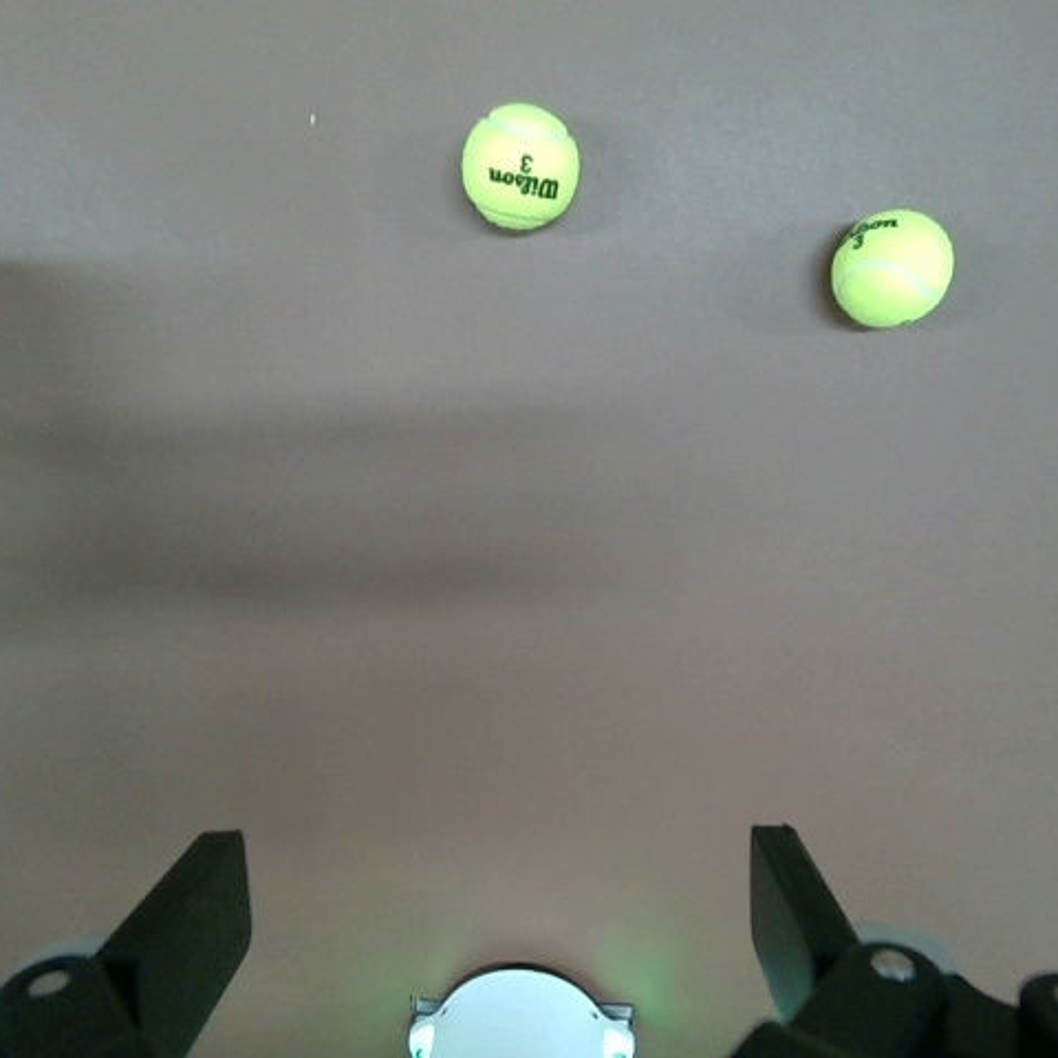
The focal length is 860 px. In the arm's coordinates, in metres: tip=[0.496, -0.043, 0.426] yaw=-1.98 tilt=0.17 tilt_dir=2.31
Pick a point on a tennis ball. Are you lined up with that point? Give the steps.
Tennis ball: at (891, 274)
Going straight down, the gripper lands at: (577, 451)
Gap right in the image: about 0.182 m
Gap up in the image: about 0.113 m
Image right, in the arm's axes = (cos(yaw), sin(yaw)) = (cos(-1.98), sin(-1.98)) = (-0.398, -0.917)
Image up, in the arm's axes = (-sin(yaw), cos(yaw)) = (0.917, -0.398)
Move = gap right * image right + gap up * image up = 0.182 * (-0.398, -0.917) + 0.113 * (0.917, -0.398) = (0.031, -0.212) m
New position = tip + move = (0.496, -0.043) + (0.031, -0.212) = (0.527, -0.255) m
Length of the move = sqrt(0.031^2 + (-0.212)^2) = 0.214 m
Lined up (within 0.02 m)? 0.214 >= 0.02, so no
